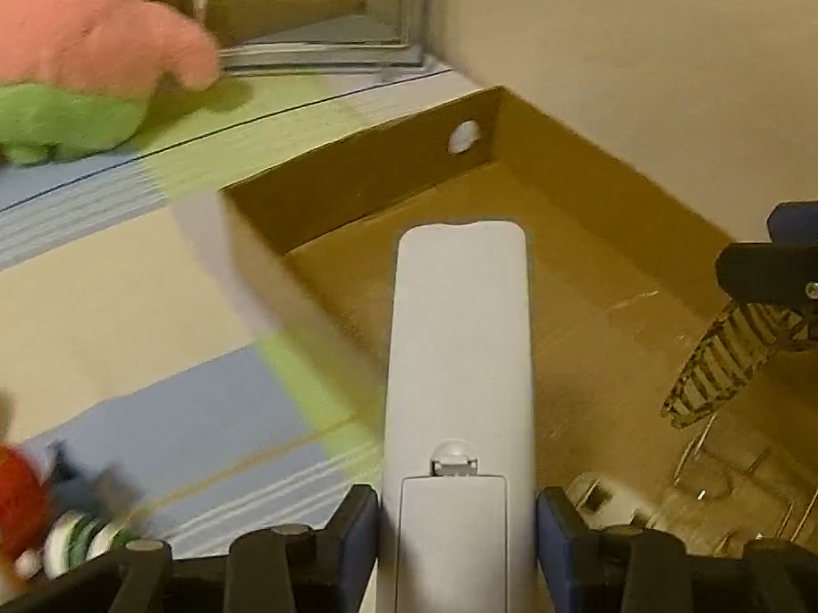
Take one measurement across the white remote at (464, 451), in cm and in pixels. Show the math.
Real size ≈ 3.6 cm
Endpoints: (383, 451), (535, 451)
Size in pixels = 535 - 383 = 152 px
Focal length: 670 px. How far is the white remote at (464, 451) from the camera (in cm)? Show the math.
Distance from the camera = focal length × real size / size in pixels = 670 × 3.6 / 152 = 15.9 cm
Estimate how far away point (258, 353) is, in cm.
35.0
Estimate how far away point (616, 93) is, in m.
0.46
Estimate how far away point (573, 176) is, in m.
0.43
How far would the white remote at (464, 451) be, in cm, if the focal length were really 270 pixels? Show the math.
Distance from the camera = focal length × real size / size in pixels = 270 × 3.6 / 152 = 6.4 cm
